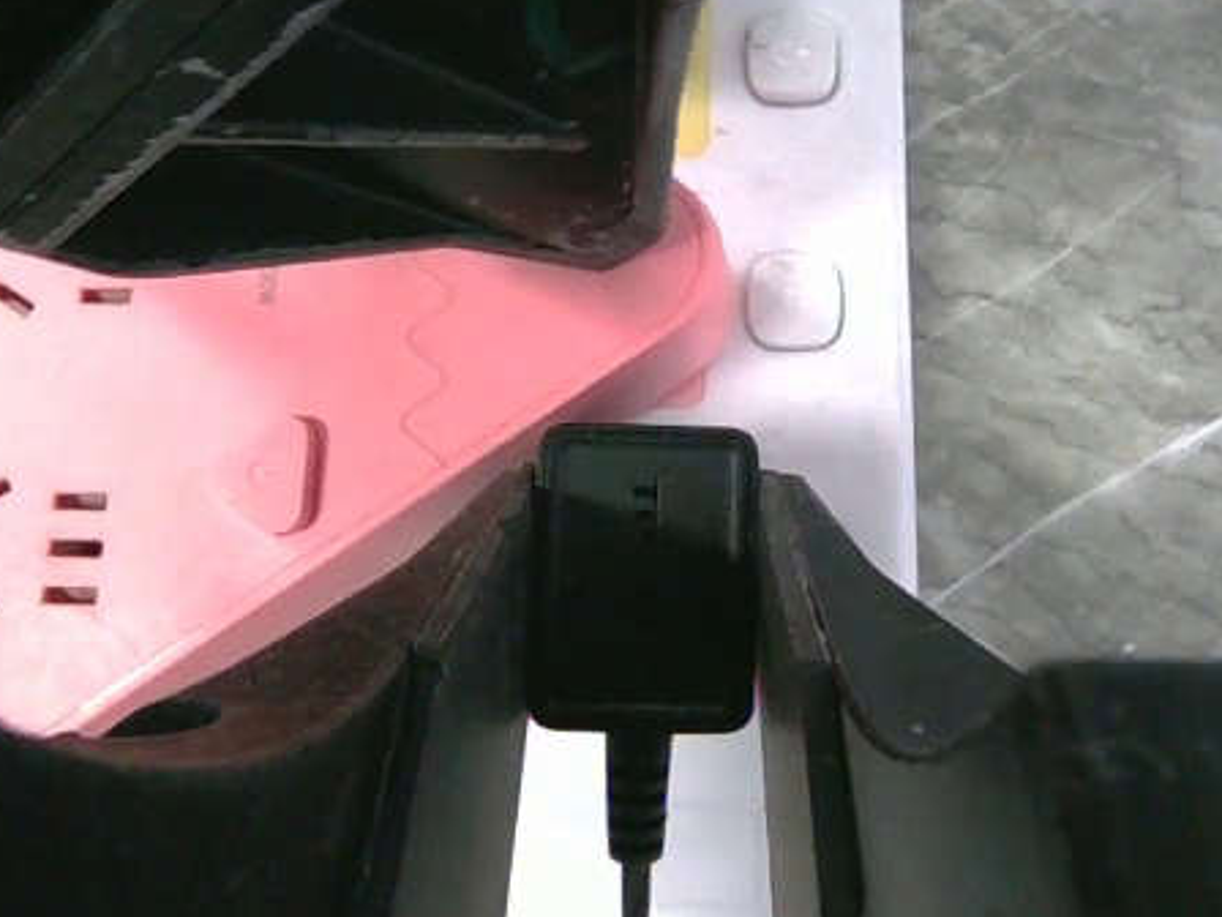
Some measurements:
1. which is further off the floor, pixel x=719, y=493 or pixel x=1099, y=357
pixel x=719, y=493
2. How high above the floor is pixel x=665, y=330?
6.0 cm
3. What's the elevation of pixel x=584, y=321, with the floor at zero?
6.1 cm
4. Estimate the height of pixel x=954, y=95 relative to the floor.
0.0 cm
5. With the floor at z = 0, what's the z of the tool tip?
6.8 cm
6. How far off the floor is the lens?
21.7 cm
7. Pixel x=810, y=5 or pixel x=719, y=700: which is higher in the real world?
pixel x=719, y=700
